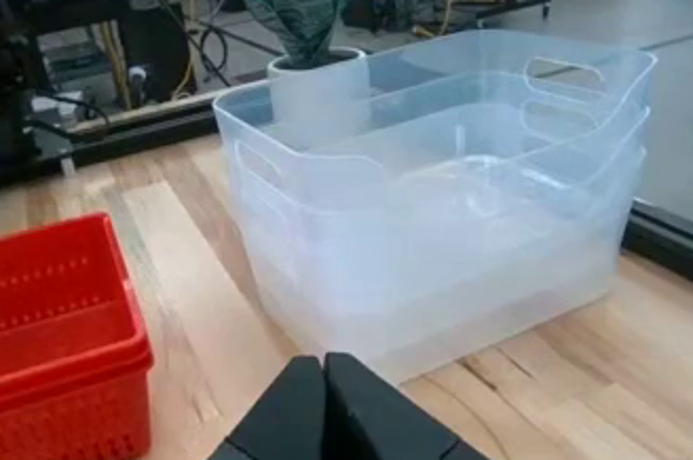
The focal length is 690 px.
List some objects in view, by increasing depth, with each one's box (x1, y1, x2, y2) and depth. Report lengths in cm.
clear plastic bin: [216, 32, 655, 382]; 30.0 cm
white cylindrical container: [268, 46, 370, 143]; 40.2 cm

